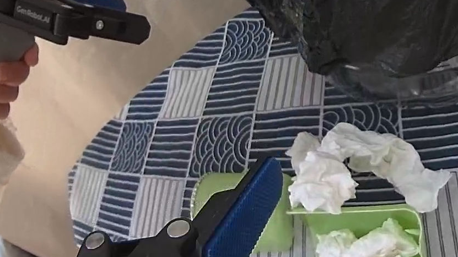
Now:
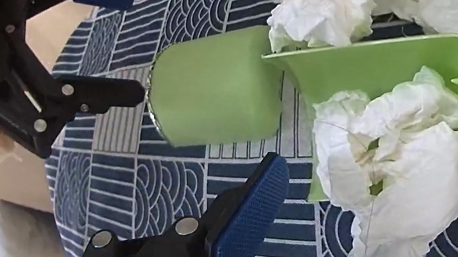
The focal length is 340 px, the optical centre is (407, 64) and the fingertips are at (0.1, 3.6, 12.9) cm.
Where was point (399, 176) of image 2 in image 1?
out of view
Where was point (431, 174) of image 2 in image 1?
out of view
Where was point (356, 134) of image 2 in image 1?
out of view
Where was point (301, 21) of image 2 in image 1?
[312, 201]
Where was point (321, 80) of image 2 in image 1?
[322, 221]
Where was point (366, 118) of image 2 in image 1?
[351, 252]
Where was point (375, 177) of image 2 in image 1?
out of view
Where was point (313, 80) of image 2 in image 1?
[317, 221]
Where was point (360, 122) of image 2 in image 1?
[347, 254]
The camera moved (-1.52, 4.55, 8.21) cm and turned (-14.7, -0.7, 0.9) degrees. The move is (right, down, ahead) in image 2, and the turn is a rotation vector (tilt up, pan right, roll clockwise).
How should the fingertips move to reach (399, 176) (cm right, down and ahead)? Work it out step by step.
Match in image 1: out of view, so can't triangulate
Estimated depth ≈ 11.5 cm
Right of the camera = (x - centre x) × depth / focal length = (399 - 407) × 11.5 / 340 = -0.3 cm
Down from the camera = (y - centre y) × depth / focal length = (176 - 64) × 11.5 / 340 = 3.8 cm
From the fingertips = (right, down, depth) - fingertips = (-0.3, 3.8, 11.5) - (0.1, 3.6, 12.9) = (-0.4, 0.2, -1.4) cm
Would closing now pinch that exact spot? yes
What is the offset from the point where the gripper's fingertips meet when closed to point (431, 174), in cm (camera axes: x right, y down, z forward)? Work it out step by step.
Match in image 1: out of view, so can't triangulate
Estimated depth ≈ 11.1 cm
Right of the camera = (x - centre x) × depth / focal length = (431 - 407) × 11.1 / 340 = 0.8 cm
Down from the camera = (y - centre y) × depth / focal length = (174 - 64) × 11.1 / 340 = 3.6 cm
From the fingertips = (right, down, depth) - fingertips = (0.8, 3.6, 11.1) - (0.1, 3.6, 12.9) = (0.7, 0.0, -1.8) cm
Would closing now pinch that exact spot? yes
